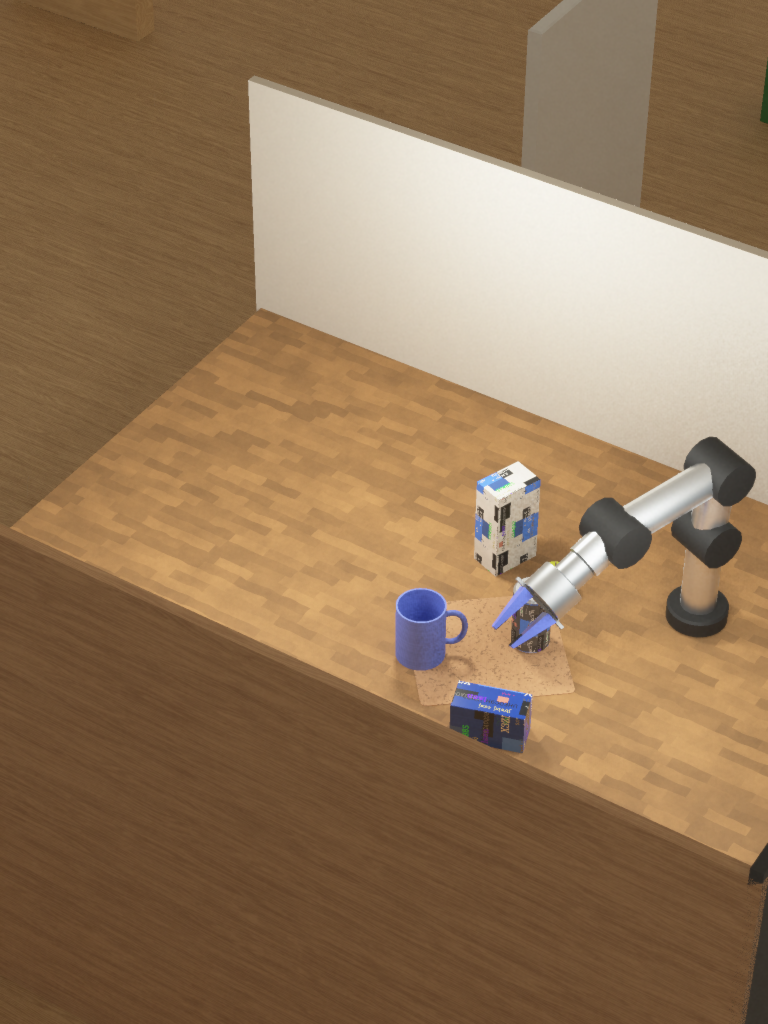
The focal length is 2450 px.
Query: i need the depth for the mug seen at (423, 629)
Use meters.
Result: Close to 4.04 metres.
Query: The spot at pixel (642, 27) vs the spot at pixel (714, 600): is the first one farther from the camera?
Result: Yep
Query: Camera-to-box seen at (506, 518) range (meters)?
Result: It's about 4.20 metres away.
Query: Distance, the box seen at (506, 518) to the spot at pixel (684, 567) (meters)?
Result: Somewhere around 0.32 metres.
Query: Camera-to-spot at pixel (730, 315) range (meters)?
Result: Estimated at 4.23 metres.
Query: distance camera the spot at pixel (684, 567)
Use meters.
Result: 4.12 metres, roughly.
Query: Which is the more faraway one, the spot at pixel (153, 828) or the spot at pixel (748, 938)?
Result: The spot at pixel (153, 828) sits farther back.
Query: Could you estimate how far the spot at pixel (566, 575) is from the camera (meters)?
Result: Around 3.90 metres.
